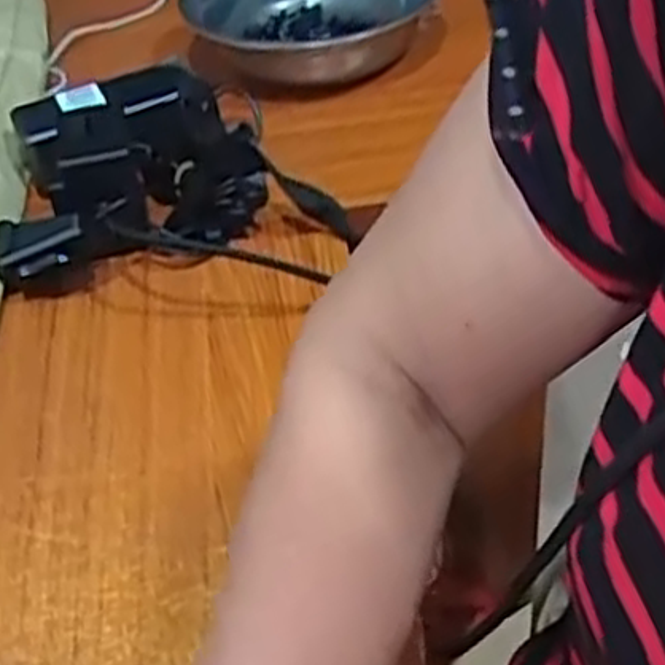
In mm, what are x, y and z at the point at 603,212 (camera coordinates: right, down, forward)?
(72, -32, 289)

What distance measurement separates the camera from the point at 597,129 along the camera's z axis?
0.921 feet

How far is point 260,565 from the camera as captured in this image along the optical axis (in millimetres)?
350

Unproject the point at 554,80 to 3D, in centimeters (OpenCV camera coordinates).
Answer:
(5.8, -6.5, 28.3)

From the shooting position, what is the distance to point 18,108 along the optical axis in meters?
0.769

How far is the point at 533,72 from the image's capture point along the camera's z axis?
0.285 meters

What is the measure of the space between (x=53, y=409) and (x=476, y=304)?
1.095 feet

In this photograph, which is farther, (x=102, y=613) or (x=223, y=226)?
(x=223, y=226)

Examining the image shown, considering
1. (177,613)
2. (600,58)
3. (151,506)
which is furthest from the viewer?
(151,506)

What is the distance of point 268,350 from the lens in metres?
0.613

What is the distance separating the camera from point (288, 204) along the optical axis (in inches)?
28.42

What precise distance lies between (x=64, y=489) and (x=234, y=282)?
0.172 m

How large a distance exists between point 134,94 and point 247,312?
8.00 inches

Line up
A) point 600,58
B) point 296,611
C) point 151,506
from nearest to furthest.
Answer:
point 600,58
point 296,611
point 151,506

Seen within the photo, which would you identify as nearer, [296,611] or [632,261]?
[632,261]

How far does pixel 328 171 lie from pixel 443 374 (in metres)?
0.423

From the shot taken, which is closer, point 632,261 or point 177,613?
point 632,261

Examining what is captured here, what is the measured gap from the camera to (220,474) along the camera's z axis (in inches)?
21.40

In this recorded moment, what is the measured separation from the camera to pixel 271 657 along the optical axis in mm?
331

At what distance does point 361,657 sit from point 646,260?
153 millimetres

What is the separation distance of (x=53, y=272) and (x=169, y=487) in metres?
0.181

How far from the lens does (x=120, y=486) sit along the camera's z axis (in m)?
0.547

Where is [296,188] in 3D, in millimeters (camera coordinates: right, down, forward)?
(-22, -89, 674)
